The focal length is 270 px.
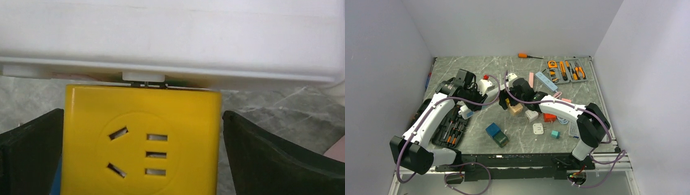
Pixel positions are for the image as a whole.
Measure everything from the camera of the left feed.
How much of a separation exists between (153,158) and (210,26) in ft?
0.157

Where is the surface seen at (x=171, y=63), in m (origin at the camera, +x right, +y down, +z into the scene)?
(0.000, -0.010, 0.077)

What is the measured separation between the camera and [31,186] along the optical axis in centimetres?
10.5

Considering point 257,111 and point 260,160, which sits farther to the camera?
point 257,111

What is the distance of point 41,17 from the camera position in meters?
0.075

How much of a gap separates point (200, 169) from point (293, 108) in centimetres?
20.2

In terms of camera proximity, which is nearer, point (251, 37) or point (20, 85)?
point (251, 37)

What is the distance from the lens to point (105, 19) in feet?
0.249

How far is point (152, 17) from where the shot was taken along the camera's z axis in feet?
0.251

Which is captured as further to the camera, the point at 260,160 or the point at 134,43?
the point at 260,160

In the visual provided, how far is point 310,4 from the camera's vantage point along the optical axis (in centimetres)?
7.8

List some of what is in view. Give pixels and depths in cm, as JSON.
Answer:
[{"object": "yellow plug", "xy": [141, 169], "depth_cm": 9.3}]

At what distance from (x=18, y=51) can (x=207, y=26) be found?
0.056m

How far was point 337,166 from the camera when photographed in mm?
77

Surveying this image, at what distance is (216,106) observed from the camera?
0.308 ft

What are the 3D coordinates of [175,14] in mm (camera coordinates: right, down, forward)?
(1, -24, 77)

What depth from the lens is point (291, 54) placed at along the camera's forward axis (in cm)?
7.7
